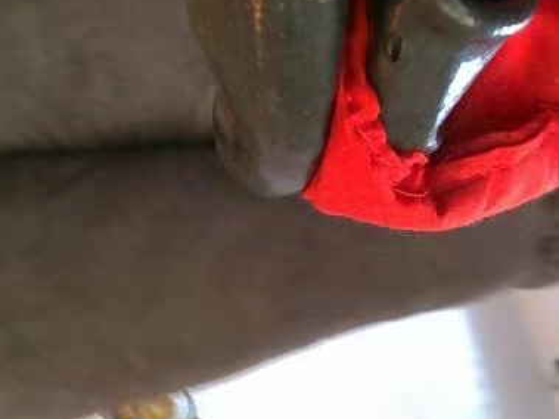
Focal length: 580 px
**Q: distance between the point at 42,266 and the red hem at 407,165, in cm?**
About 41.6 centimeters, straight-line.

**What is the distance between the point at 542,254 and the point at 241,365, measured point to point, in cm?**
Just about 43.6 centimeters.

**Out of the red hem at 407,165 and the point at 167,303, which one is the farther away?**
Farther: the point at 167,303

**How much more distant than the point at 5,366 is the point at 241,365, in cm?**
Around 9.1 centimeters deeper.

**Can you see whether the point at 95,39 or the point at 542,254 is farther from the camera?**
The point at 542,254, it's more distant.

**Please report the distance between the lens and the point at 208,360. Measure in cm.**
49.8 centimeters, roughly.

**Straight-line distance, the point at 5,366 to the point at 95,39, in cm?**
I'd say 25.3 centimeters.

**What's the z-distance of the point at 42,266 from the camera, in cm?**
43.8 centimeters or so.

